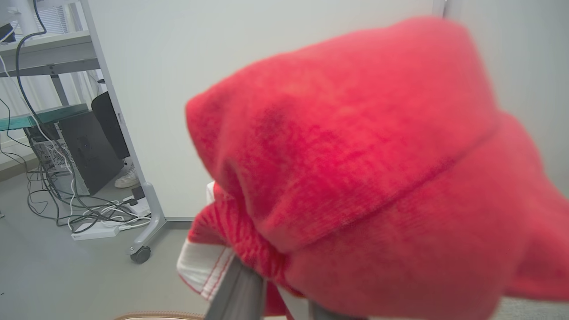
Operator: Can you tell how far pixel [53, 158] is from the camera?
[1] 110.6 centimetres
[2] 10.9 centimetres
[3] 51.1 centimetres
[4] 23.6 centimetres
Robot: 1
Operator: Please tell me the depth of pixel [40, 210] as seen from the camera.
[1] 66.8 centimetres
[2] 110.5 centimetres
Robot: 2
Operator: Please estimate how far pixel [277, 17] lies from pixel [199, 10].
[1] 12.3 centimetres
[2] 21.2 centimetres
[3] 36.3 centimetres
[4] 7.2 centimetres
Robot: 2
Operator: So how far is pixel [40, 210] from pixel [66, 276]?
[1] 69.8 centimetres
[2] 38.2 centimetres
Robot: 1
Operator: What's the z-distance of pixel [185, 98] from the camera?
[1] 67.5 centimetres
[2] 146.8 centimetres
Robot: 1
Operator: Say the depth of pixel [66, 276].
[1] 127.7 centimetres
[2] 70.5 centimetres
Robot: 2
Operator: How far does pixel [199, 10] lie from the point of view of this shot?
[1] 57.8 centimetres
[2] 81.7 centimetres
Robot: 1
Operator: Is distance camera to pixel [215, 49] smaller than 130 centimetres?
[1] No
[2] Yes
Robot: 2
